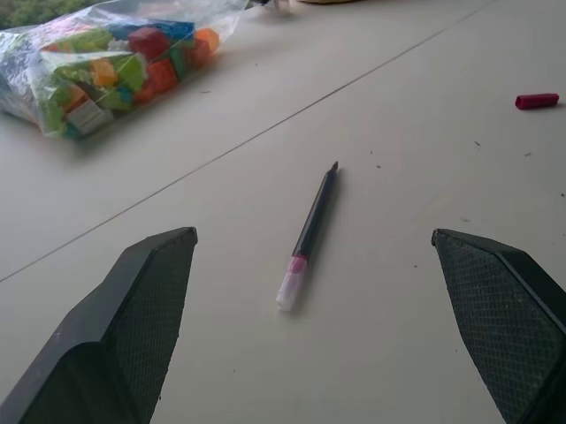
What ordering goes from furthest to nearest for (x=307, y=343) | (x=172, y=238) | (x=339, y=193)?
(x=339, y=193)
(x=307, y=343)
(x=172, y=238)

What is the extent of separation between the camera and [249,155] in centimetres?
29.0

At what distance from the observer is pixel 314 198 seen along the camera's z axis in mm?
241

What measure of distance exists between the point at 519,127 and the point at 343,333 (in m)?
0.222

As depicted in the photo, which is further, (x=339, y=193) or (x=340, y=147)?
(x=340, y=147)

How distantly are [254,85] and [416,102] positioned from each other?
17.3 centimetres

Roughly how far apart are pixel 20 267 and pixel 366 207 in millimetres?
237

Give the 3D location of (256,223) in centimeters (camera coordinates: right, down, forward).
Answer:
(-1.7, 0.6, 23.1)

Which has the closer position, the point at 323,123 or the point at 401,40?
the point at 323,123

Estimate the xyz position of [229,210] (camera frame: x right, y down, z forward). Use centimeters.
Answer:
(-3.7, -0.2, 24.5)

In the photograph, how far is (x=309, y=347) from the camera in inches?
6.65

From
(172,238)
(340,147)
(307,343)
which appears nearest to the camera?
(172,238)

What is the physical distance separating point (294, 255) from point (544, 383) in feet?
0.483

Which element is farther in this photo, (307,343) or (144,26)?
(144,26)

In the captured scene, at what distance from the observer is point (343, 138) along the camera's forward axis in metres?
0.289

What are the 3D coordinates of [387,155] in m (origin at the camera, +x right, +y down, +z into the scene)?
(0.079, -0.044, 0.264)

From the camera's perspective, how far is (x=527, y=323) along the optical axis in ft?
0.212

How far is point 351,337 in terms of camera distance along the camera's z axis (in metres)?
0.170

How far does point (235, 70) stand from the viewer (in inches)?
16.49

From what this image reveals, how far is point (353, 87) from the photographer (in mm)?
351

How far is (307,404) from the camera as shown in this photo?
5.95 inches

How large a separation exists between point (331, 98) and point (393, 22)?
214 mm

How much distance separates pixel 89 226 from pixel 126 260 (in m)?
0.212
